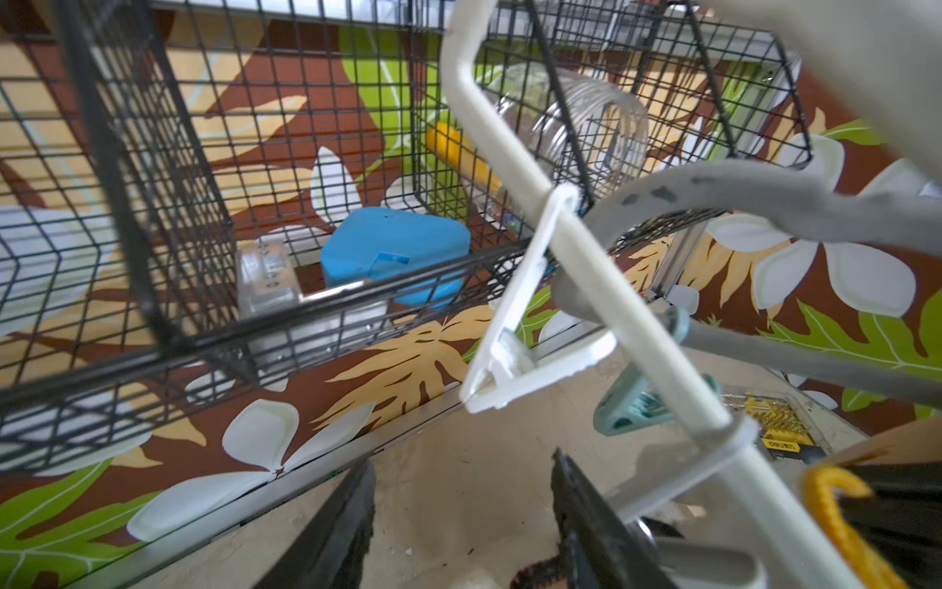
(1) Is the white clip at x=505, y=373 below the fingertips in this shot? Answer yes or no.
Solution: No.
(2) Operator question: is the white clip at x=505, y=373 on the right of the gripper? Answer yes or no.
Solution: yes
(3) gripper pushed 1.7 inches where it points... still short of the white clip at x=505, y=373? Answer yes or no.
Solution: no
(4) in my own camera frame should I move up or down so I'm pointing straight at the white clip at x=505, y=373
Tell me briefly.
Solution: Head up to aim at the white clip at x=505, y=373.
